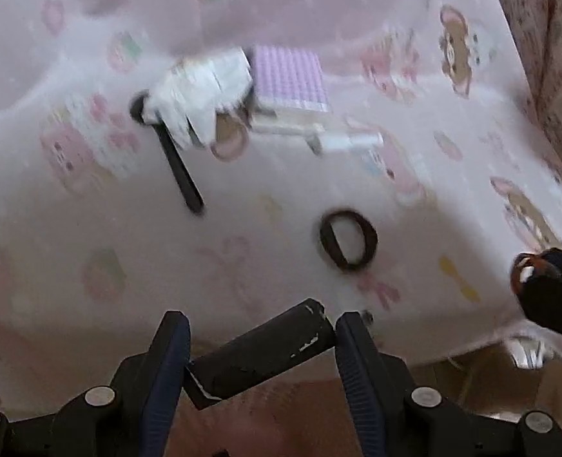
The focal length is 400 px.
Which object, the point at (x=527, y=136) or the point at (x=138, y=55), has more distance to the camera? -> the point at (x=527, y=136)
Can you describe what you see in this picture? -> My gripper is holding a dark, flat object above a patterned pale pink cloth, on which lie a black ring, a dark stick-like item, a crumpled white item, a purple and white box-like item and a small white object.
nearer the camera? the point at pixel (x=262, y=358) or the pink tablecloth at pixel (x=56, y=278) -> the point at pixel (x=262, y=358)
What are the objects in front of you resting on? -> A pale pink patterned cloth
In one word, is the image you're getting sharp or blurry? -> Blurry
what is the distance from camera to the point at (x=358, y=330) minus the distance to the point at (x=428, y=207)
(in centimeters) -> -14.4 centimeters
